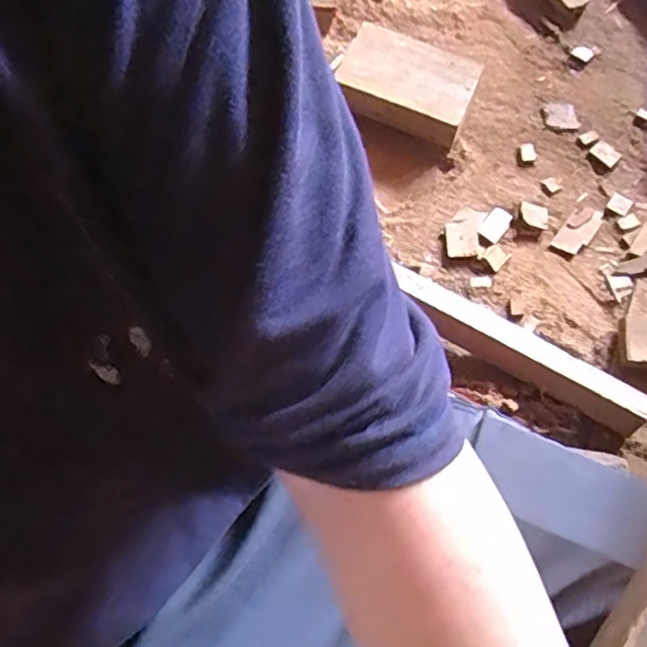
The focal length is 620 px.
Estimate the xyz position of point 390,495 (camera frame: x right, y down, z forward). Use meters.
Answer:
(0.026, 0.065, 0.230)

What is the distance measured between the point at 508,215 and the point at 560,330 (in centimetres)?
17.0

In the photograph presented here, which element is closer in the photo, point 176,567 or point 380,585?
point 380,585

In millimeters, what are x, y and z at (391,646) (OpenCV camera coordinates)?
(28, 131, 243)

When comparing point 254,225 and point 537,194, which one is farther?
point 537,194

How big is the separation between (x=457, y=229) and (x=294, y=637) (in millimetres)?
522

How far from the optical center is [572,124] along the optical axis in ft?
2.699

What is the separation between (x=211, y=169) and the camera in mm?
199

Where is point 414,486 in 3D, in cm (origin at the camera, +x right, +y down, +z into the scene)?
(3.5, 6.2, 22.9)

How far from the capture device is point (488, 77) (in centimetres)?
85.2

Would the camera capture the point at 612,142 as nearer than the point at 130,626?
No

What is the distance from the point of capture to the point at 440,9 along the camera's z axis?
2.980 feet

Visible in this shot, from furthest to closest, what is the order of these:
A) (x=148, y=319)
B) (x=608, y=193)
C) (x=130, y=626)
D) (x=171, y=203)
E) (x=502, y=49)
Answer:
(x=502, y=49) > (x=608, y=193) > (x=130, y=626) > (x=148, y=319) > (x=171, y=203)

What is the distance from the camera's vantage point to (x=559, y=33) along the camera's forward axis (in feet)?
2.906

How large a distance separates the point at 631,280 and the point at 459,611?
0.617 m

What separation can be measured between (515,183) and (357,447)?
667 millimetres

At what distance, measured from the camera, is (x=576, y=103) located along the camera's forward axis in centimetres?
83.4

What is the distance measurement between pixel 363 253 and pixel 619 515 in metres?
0.338

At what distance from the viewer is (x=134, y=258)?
221 mm

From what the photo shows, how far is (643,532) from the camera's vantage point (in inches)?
16.55

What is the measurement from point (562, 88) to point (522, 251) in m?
0.264

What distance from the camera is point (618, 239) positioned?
2.460 ft

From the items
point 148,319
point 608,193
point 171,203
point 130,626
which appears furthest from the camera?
point 608,193
